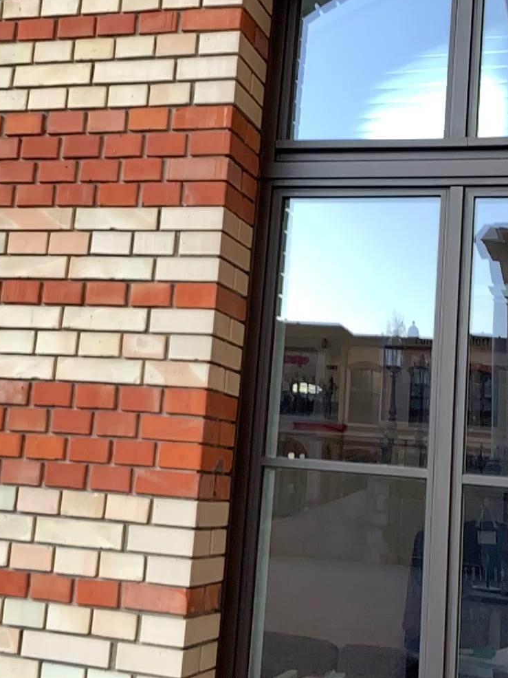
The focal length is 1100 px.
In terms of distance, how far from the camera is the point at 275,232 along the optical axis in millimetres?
3212

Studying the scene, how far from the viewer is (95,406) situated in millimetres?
2937

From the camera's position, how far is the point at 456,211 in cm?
297

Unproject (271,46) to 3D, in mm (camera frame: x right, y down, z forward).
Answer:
(49, -850, 3131)

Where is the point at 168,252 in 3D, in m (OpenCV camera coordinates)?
(-0.23, -0.23, 2.92)

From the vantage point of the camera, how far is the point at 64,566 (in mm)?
2897

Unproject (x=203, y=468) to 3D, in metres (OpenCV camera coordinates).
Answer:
(-0.13, 0.33, 2.85)

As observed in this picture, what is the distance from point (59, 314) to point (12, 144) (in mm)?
536

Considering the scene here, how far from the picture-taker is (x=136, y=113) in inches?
119

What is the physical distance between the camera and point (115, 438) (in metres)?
2.91

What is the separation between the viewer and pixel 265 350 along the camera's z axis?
325 cm

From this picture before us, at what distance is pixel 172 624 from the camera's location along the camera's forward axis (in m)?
2.84

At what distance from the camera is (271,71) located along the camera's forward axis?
313 cm
